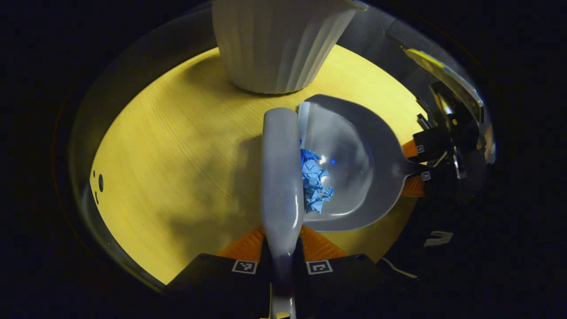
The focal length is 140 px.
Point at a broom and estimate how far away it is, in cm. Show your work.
Position in the image: (280, 177)
Edge pixels: (261, 215), (304, 212)
Apparent size = sqrt((304 - 261)^2 + (215 - 212)^2) = 43 px
Physical size ≈ 3.3 cm
Depth = focal length * physical size / apparent size = 140 * 3.3 / 43 = 10.7 cm
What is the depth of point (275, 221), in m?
0.096
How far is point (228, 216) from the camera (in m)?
0.175
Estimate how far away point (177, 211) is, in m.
0.161
